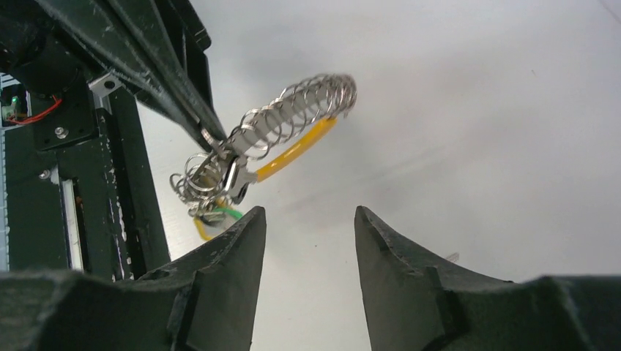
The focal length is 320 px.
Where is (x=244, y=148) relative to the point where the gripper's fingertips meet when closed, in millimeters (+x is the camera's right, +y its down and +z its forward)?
(-34, -32, 16)

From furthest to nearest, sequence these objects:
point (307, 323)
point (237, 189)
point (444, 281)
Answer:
1. point (307, 323)
2. point (237, 189)
3. point (444, 281)

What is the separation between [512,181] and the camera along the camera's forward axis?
0.37m

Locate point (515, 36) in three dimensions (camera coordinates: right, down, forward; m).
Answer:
(0.294, -0.203, 0.453)

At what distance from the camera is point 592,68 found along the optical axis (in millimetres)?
432

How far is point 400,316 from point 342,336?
272 millimetres

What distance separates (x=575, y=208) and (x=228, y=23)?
0.51 m

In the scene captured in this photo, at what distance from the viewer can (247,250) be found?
10.5 cm

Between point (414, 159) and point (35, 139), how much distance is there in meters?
0.46

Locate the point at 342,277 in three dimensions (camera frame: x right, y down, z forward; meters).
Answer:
(0.031, 0.108, 0.334)

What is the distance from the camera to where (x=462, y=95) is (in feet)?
1.37

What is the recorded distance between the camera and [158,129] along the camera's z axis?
1.299 ft

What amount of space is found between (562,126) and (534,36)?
0.487 ft

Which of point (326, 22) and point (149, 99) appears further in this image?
point (326, 22)

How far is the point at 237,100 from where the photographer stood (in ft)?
1.35

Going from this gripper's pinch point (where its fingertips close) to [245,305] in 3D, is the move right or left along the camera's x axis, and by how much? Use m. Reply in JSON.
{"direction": "left", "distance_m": 0.020}

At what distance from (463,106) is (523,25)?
180 mm

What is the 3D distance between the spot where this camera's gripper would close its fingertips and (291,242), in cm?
20.6

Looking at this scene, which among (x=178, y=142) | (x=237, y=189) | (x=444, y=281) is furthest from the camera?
(x=178, y=142)

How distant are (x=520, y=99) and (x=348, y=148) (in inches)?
9.55

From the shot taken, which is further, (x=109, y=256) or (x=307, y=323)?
(x=109, y=256)

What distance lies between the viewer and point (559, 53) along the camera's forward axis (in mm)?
441

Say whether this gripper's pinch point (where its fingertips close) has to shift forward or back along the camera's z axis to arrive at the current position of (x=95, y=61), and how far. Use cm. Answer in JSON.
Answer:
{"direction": "forward", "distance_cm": 3.7}

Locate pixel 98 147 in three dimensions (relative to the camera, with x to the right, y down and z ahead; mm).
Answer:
(-264, -35, 383)

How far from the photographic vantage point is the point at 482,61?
437 mm

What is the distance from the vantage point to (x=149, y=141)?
1.279ft

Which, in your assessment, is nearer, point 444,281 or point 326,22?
point 444,281
